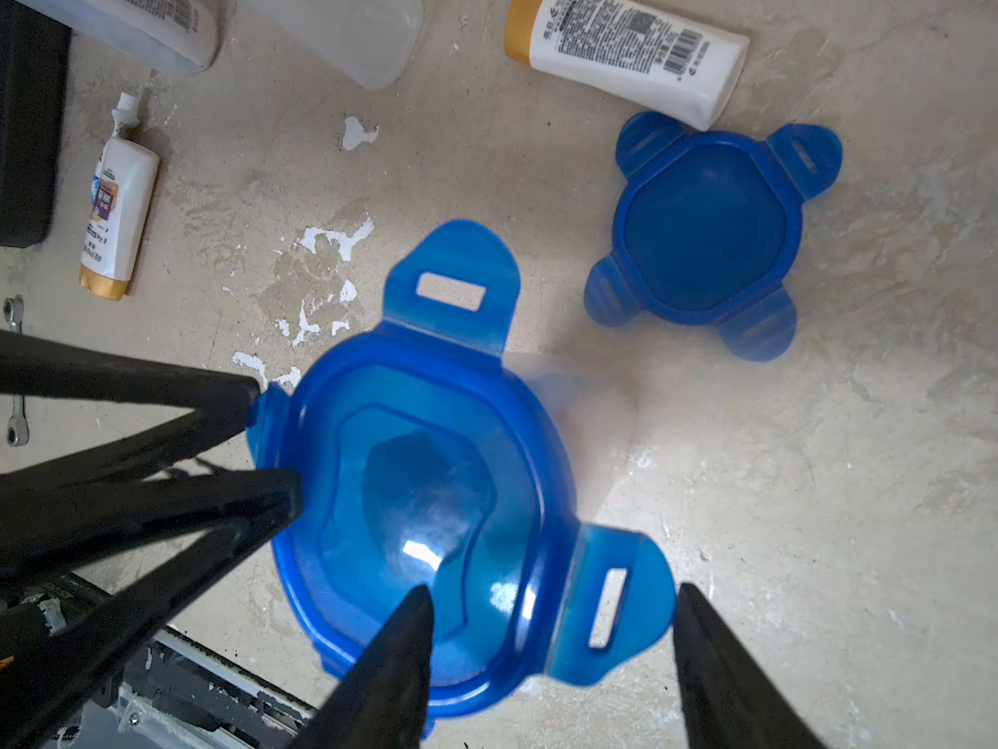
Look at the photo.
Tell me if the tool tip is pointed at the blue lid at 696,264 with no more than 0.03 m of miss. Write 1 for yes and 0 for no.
0
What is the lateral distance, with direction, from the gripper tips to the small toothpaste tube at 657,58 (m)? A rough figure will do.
0.05 m to the right.
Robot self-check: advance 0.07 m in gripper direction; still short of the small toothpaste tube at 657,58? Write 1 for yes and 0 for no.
1
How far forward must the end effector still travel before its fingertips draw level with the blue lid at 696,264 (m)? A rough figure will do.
0.15 m.
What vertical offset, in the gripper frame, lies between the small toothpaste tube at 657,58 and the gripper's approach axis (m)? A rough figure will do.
0.12 m up.
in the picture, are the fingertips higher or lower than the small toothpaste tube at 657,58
Lower.
